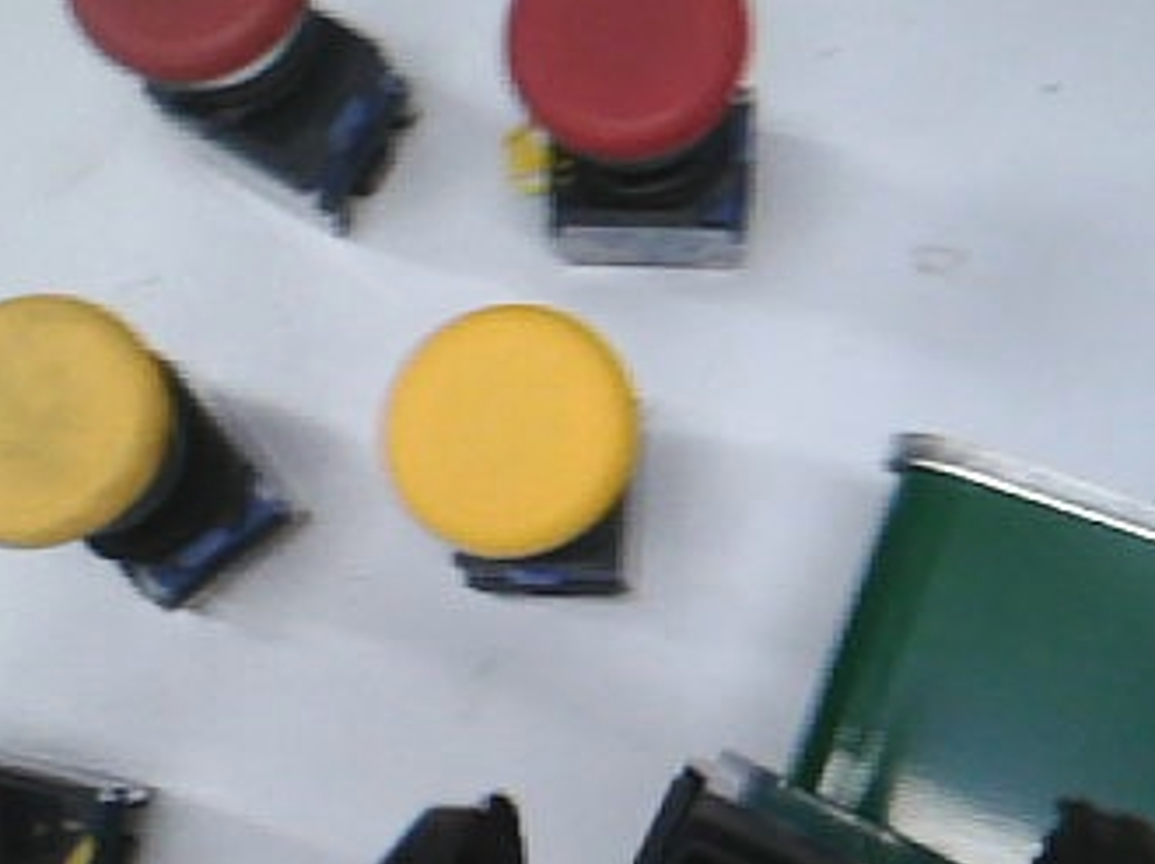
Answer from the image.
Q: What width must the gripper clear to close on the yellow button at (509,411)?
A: About 1.5 inches.
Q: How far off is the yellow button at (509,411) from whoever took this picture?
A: About 10.0 inches.
